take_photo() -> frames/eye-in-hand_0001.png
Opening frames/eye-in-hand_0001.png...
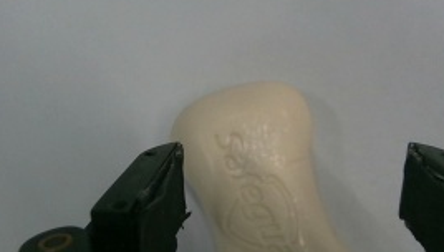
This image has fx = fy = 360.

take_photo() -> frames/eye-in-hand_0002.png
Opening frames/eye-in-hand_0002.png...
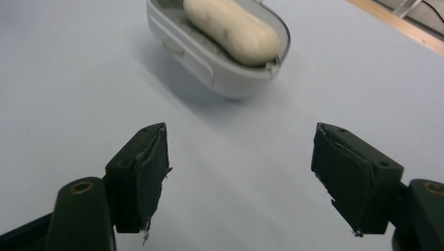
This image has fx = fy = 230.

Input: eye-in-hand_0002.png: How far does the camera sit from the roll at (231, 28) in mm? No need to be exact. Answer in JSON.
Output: {"answer_mm": 173}
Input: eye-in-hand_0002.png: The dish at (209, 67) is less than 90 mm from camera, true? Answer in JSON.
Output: {"answer": false}
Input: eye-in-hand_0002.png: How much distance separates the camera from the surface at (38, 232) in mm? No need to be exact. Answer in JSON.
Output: {"answer_mm": 58}
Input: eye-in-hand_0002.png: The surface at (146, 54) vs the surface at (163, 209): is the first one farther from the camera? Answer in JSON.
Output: {"answer": true}
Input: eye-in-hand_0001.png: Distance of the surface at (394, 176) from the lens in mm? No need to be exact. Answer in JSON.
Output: {"answer_mm": 143}
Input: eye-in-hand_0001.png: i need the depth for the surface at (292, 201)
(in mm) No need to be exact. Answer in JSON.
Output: {"answer_mm": 121}
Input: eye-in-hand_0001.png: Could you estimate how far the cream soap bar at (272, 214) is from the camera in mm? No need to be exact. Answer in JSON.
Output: {"answer_mm": 120}
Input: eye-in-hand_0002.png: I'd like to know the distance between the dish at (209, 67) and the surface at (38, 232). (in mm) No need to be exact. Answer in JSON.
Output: {"answer_mm": 138}
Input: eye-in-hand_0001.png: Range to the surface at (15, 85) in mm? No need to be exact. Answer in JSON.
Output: {"answer_mm": 168}
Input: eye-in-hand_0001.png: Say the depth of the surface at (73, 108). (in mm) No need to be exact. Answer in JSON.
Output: {"answer_mm": 164}
